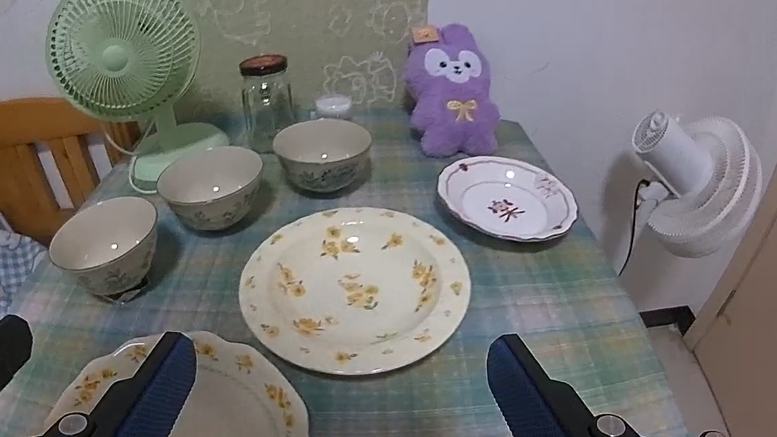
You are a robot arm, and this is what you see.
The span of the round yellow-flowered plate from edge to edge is 8.1 inches.
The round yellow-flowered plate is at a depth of 15.6 inches.
